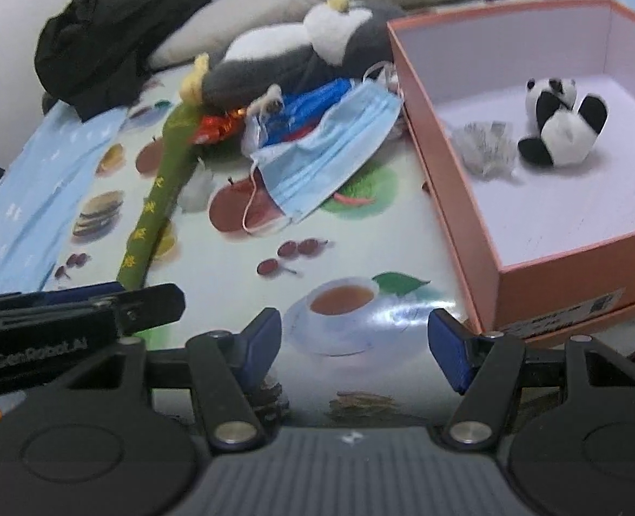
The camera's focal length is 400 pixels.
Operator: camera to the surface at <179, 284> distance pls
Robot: 40.2 cm or so.
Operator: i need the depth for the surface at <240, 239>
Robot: About 41.5 cm.
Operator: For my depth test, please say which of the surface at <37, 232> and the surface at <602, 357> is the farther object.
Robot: The surface at <37, 232> is further away.
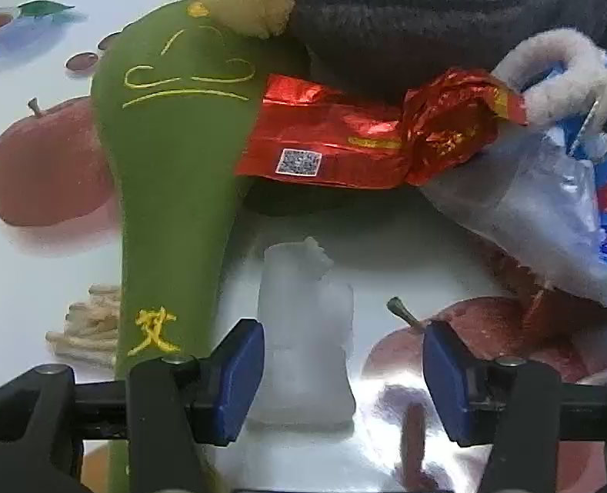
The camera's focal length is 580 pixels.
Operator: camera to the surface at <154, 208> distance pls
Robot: 20.2 cm or so.
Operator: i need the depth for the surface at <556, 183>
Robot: About 17.4 cm.
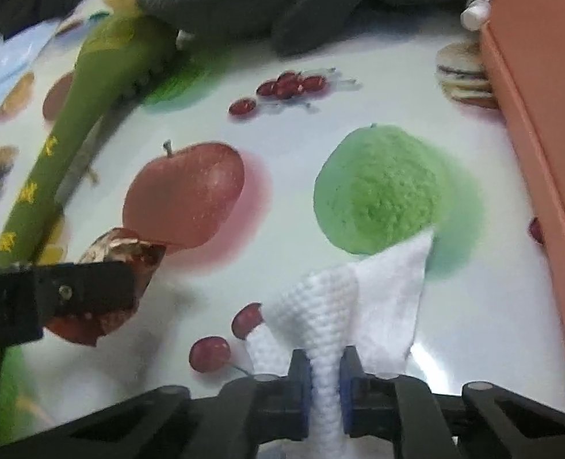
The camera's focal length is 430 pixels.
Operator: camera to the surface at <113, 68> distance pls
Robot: 30.1 cm or so.
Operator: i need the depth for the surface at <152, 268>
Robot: About 18.4 cm.
